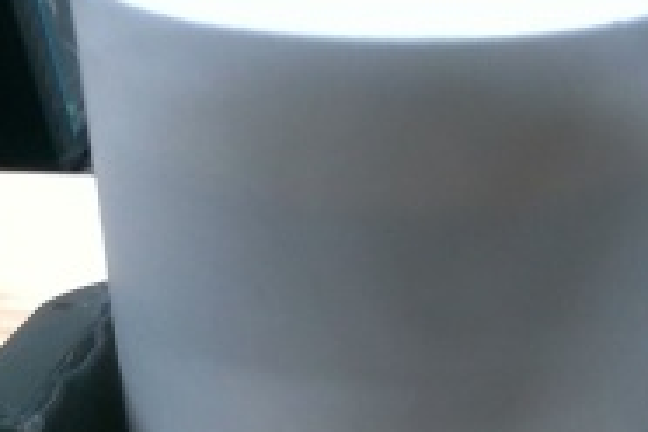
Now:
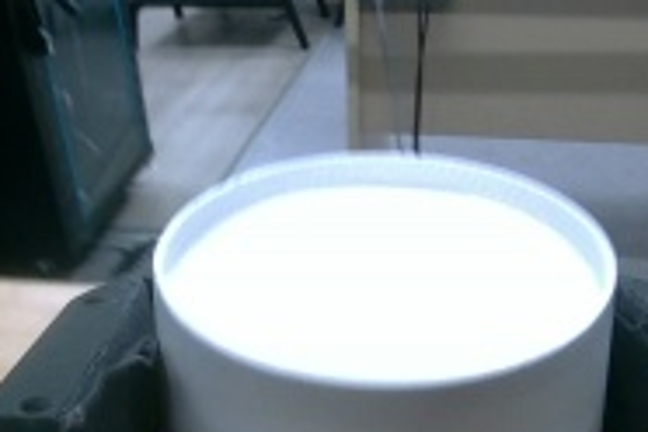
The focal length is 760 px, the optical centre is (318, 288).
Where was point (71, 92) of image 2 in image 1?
out of view
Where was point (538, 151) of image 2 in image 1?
hidden
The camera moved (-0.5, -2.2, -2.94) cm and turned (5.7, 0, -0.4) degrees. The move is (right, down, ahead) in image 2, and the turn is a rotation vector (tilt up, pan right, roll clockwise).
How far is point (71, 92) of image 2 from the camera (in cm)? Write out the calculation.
In image 1: out of view, so can't triangulate
Depth ≈ 158.4 cm
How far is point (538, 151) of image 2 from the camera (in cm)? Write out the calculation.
In image 1: hidden, so can't triangulate
Depth ≈ 220.4 cm
